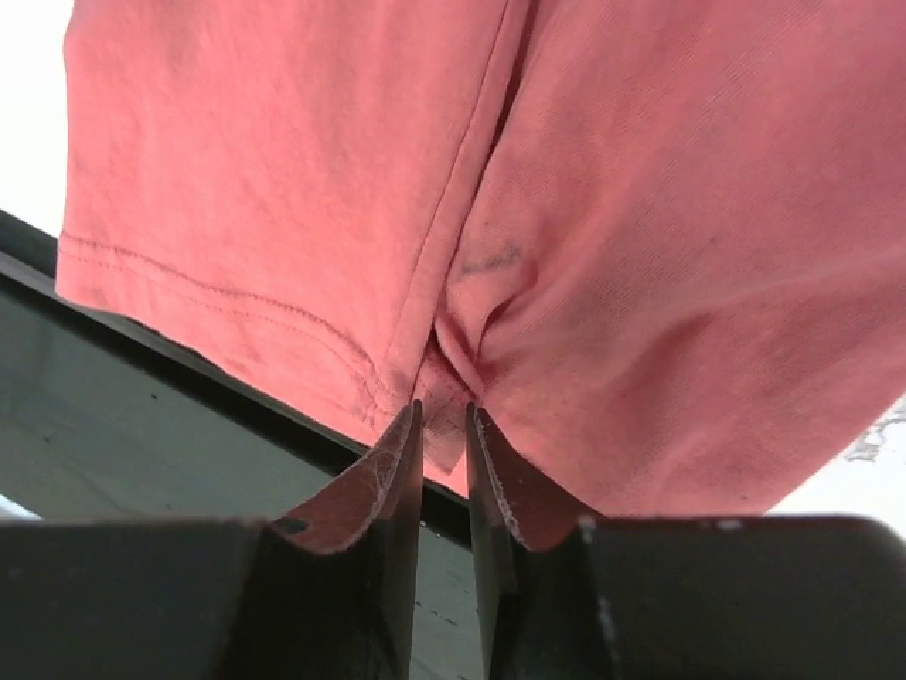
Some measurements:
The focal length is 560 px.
Do you know how far the fingertips are from the cloth seen at column 605, row 220? 65 mm
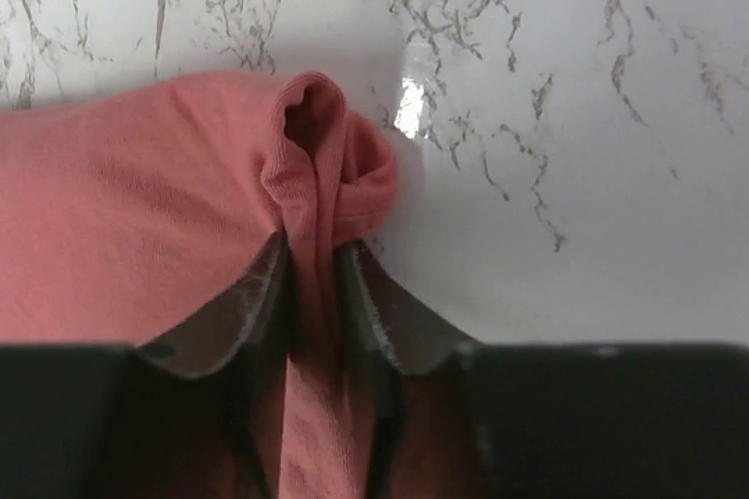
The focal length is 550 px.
Do you know how far the fingertips are from the cloth seen at column 89, row 221? 75 mm
